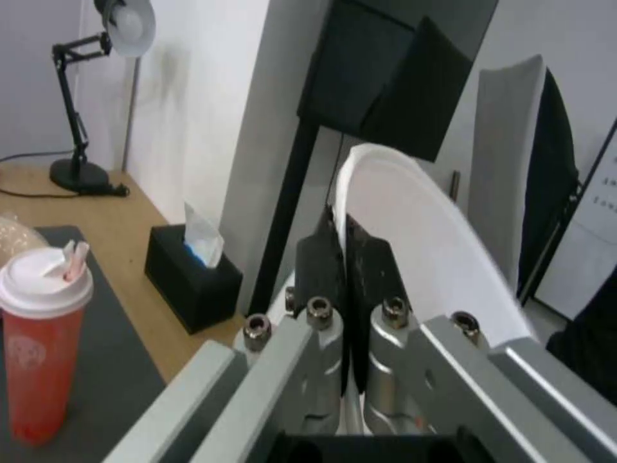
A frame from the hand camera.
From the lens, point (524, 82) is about 111 cm away.
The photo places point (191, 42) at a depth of 86 cm.
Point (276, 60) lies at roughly 76 cm from the camera.
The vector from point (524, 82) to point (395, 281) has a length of 132 cm.
